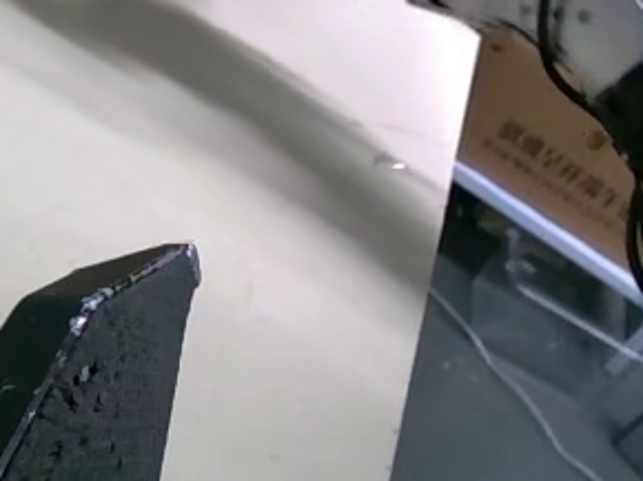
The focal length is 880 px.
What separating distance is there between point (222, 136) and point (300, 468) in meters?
0.16

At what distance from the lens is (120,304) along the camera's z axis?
0.08 m

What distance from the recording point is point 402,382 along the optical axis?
1.051ft

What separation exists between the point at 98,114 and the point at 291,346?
0.394ft

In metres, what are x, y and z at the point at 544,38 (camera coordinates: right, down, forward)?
(0.094, -0.085, 0.360)

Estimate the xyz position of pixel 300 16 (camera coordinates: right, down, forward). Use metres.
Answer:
(-0.012, -0.128, 0.500)

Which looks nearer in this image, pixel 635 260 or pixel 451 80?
pixel 635 260

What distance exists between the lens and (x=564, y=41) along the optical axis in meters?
0.36

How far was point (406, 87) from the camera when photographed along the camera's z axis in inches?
19.82

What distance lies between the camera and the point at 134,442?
0.09 m

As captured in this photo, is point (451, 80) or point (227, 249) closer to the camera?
point (227, 249)

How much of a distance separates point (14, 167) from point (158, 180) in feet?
0.17

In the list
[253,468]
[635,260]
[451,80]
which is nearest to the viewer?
[253,468]

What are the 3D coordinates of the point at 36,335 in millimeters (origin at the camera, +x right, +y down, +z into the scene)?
(-23, 8, 74)

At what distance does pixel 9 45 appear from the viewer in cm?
34.5

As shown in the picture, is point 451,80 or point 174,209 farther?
point 451,80

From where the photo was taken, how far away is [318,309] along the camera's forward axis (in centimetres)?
32.5

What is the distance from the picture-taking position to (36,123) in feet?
1.05

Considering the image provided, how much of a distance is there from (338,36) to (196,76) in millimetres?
133

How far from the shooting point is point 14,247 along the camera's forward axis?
0.27 m

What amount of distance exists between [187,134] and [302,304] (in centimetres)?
9.2

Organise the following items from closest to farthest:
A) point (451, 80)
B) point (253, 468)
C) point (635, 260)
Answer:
point (253, 468), point (635, 260), point (451, 80)

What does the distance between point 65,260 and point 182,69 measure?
144mm
